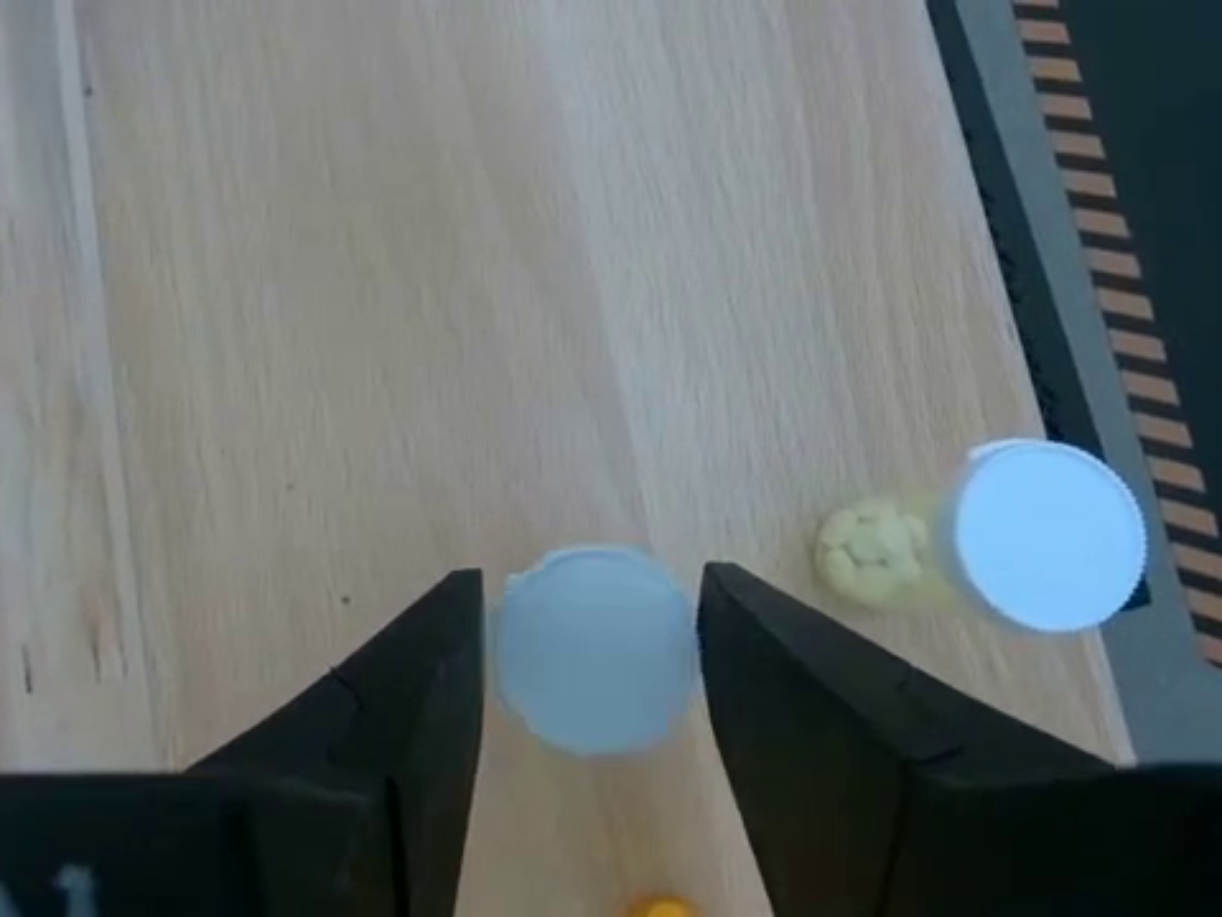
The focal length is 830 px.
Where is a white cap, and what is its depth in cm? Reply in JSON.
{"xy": [1045, 518], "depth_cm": 11.3}
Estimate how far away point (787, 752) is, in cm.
7.8
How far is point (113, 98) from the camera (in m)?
0.187
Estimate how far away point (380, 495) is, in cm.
17.4
